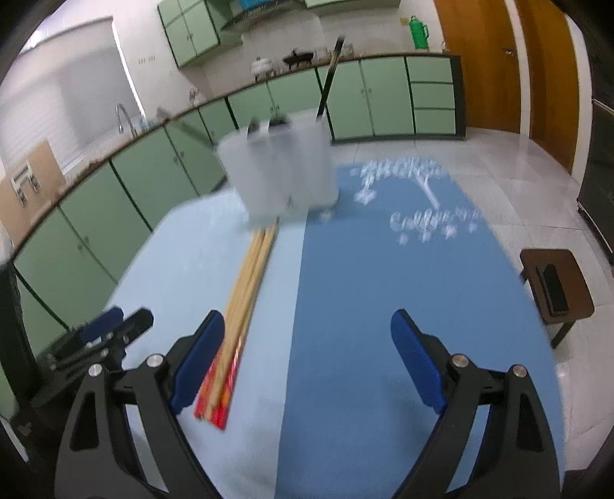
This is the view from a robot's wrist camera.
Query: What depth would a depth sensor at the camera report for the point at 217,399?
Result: approx. 15.5 cm
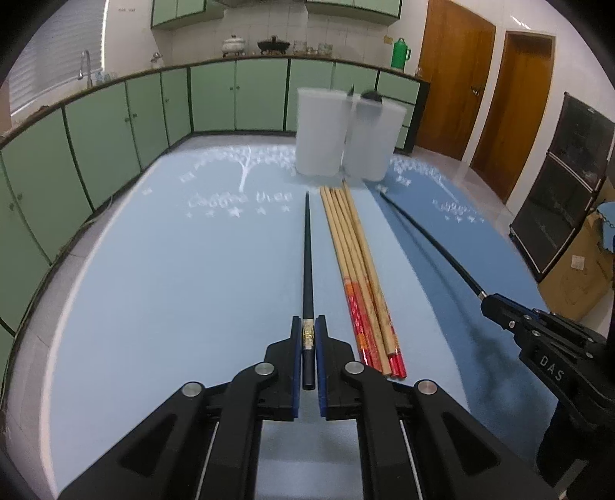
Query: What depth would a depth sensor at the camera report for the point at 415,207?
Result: approx. 30.2 cm
